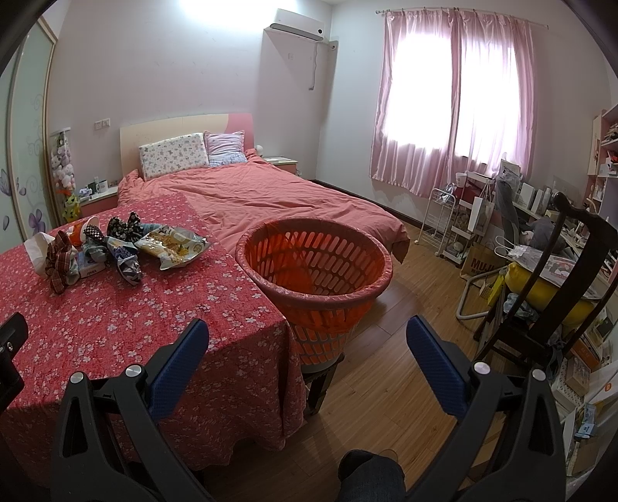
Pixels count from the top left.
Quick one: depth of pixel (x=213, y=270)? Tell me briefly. Somewhere near 1.0ft.
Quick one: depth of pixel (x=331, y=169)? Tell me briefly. Somewhere near 10.3ft.
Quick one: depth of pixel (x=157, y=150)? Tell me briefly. Somewhere near 5.6ft.
